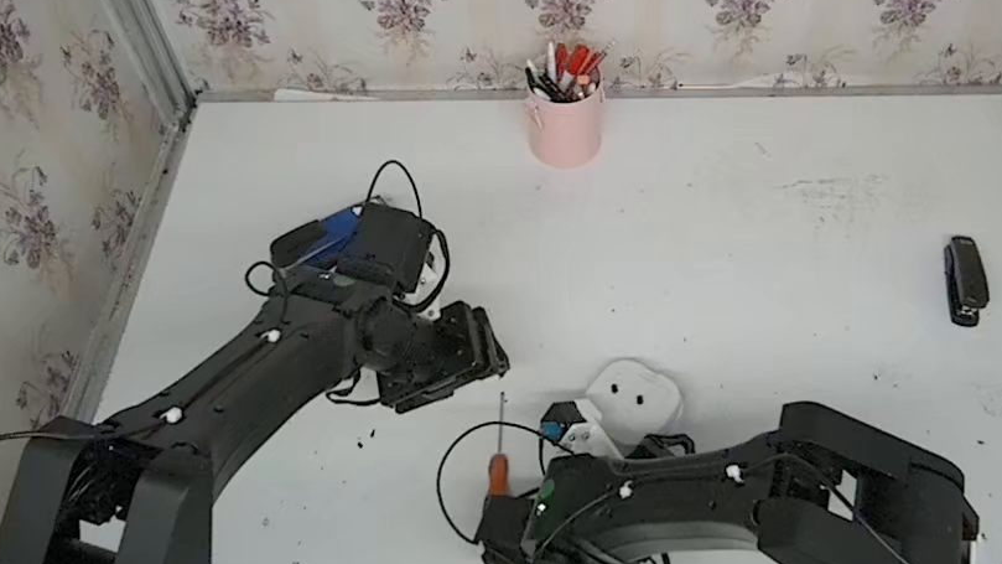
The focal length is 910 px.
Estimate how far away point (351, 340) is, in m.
0.633
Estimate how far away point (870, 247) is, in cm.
108.8
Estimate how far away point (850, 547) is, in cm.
49.7
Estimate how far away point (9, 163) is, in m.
0.926
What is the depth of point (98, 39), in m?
1.091
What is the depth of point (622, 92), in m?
1.271
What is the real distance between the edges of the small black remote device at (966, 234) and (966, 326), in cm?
11.0
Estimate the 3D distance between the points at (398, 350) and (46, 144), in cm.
51.3
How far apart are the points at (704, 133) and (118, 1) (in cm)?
75.2
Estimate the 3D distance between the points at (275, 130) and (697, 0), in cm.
58.7
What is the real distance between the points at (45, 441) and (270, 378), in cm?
12.3
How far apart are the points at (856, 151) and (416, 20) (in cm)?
60.3
